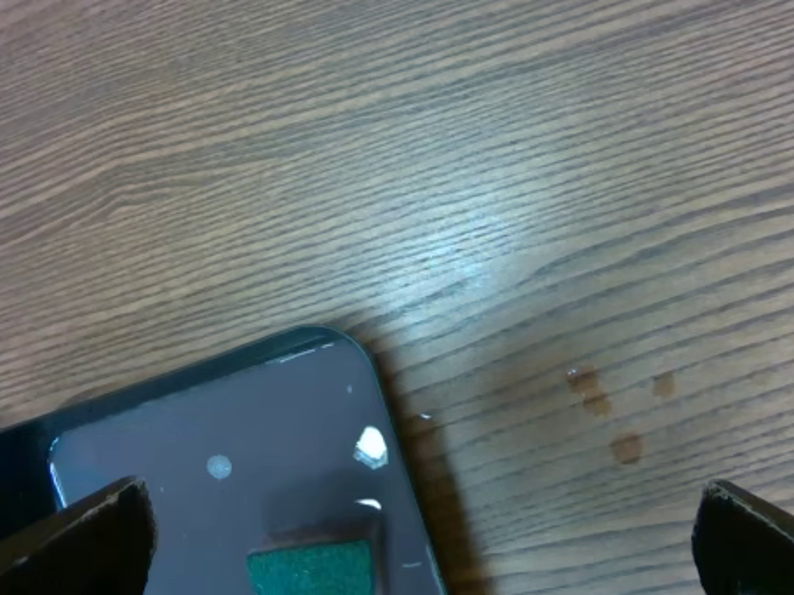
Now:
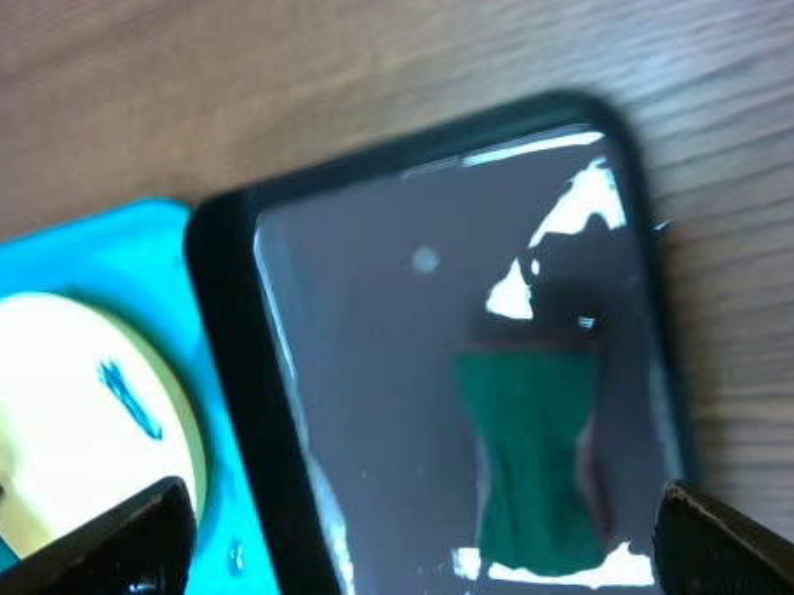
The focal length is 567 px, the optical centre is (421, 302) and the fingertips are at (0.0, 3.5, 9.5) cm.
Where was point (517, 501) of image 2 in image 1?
out of view
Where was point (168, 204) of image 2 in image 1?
out of view
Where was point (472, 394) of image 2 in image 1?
[265, 593]
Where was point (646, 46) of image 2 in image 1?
[385, 273]
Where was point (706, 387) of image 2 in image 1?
[474, 550]
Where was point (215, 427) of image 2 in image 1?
out of view
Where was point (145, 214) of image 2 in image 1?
out of view
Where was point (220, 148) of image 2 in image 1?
[14, 373]
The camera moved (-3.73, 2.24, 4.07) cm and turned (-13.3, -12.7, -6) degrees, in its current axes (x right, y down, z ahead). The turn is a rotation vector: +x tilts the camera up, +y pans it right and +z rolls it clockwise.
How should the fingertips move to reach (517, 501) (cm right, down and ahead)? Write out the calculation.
Match in image 1: out of view, so can't triangulate
Depth by eye ≈ 22.9 cm
Right of the camera = (x - centre x) · depth / focal length = (517 - 421) · 22.9 / 567 = 3.9 cm
Down from the camera = (y - centre y) · depth / focal length = (501 - 302) · 22.9 / 567 = 8.0 cm
From the fingertips = (right, down, depth) - fingertips = (3.9, 8.0, 22.9) - (0.0, 3.5, 9.5) = (3.9, 4.5, 13.4) cm
Between the fingers? no
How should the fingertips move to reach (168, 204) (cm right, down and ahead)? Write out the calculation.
Match in image 1: out of view, so can't triangulate
Depth by eye ≈ 28.2 cm
Right of the camera = (x - centre x) · depth / focal length = (168 - 421) · 28.2 / 567 = -12.6 cm
Down from the camera = (y - centre y) · depth / focal length = (204 - 302) · 28.2 / 567 = -4.9 cm
From the fingertips = (right, down, depth) - fingertips = (-12.6, -4.9, 28.2) - (0.0, 3.5, 9.5) = (-12.6, -8.4, 18.7) cm
Between the fingers? no
